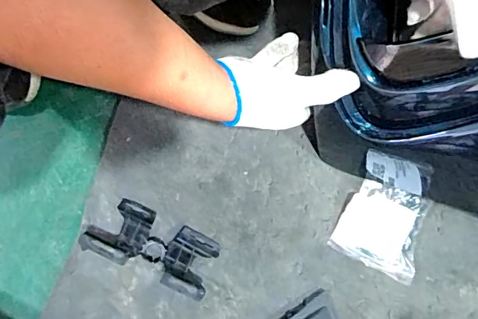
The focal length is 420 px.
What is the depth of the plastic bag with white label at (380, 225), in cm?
54.6
